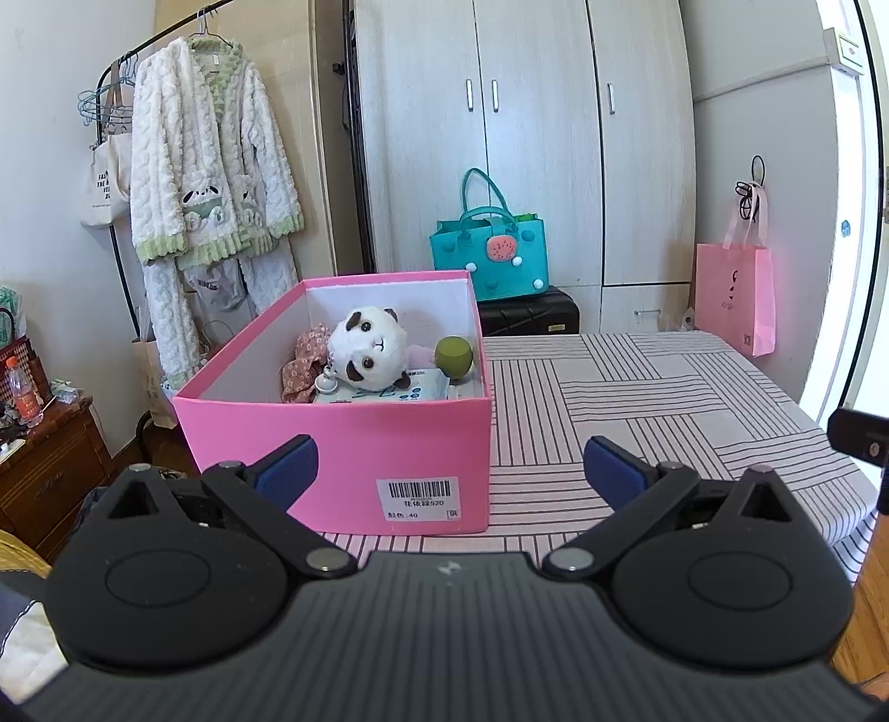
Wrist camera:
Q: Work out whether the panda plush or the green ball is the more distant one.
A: the green ball
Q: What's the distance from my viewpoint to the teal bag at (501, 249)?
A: 102.2 centimeters
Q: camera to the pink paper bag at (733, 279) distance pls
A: 88.6 centimeters
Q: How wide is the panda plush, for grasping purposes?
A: 7.2 centimeters
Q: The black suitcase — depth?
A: 106.8 centimeters
